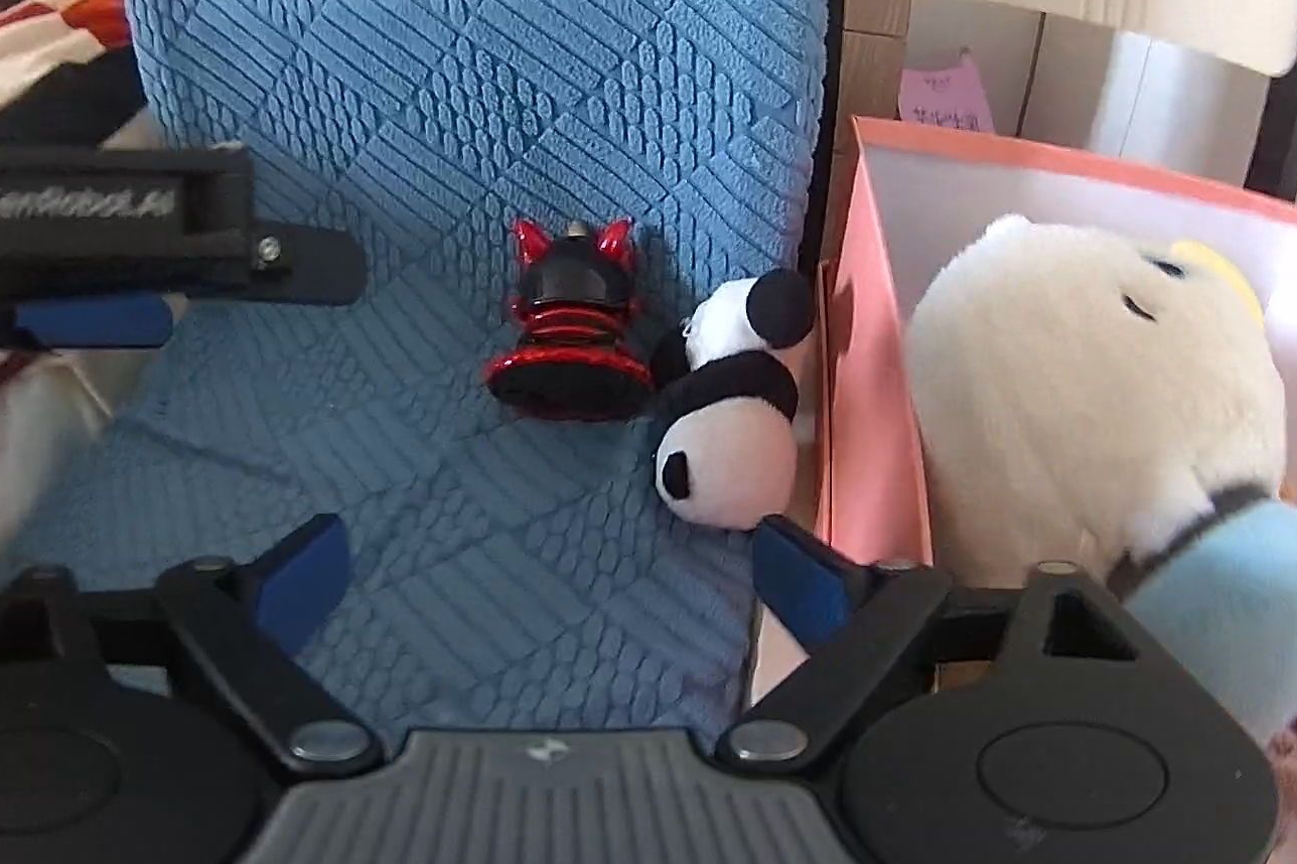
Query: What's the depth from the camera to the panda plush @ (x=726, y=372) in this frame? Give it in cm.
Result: 28
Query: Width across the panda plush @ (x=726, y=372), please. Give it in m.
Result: 0.06
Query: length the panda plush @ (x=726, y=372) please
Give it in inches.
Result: 4
